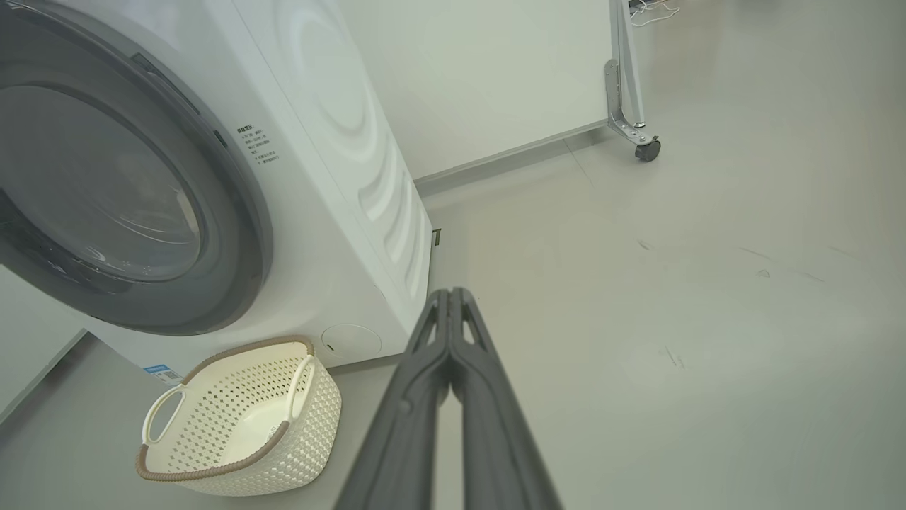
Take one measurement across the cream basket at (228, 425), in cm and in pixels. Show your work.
True size ≈ 30.4 cm
Opposite edges: (142, 444), (340, 401)
Apparent size = √((340 - 142)² + (444 - 401)²) = 203 px
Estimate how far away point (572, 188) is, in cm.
94.5
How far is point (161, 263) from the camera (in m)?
0.55
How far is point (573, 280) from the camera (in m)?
0.69
